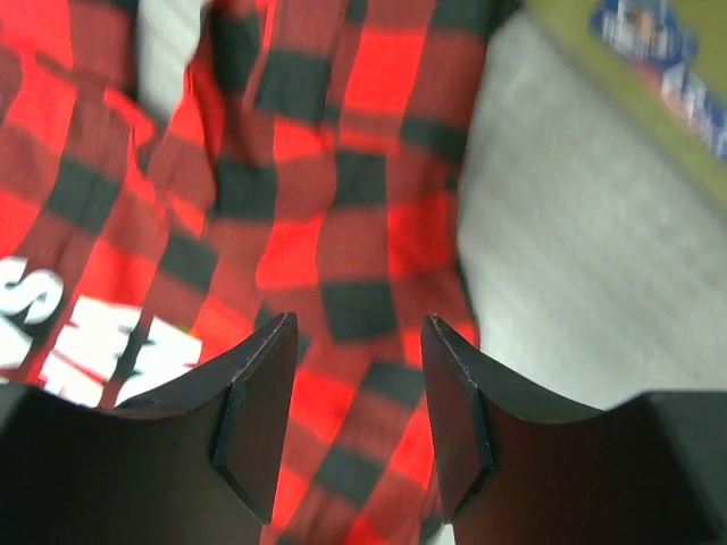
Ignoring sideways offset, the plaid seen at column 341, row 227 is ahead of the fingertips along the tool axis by 3.6 inches.
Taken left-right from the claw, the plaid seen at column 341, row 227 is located 0.4 inches to the left.
